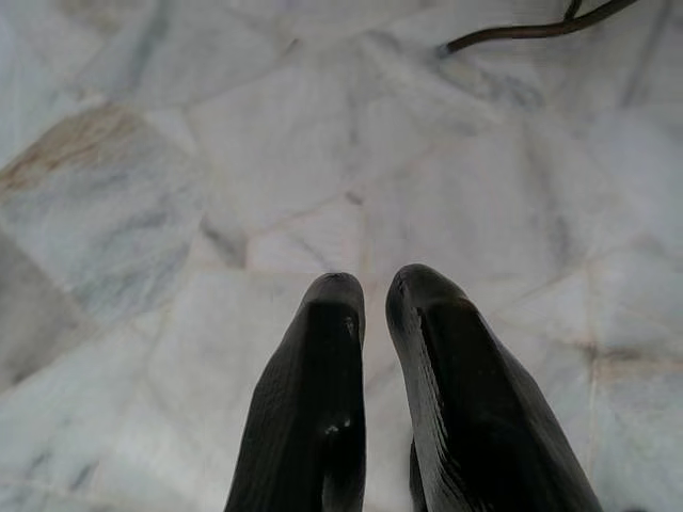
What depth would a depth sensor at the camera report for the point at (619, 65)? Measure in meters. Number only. 0.882
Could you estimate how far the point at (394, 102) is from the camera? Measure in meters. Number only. 0.859
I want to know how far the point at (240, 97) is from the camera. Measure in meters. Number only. 0.861
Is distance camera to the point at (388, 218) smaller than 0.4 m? no
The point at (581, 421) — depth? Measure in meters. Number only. 0.654
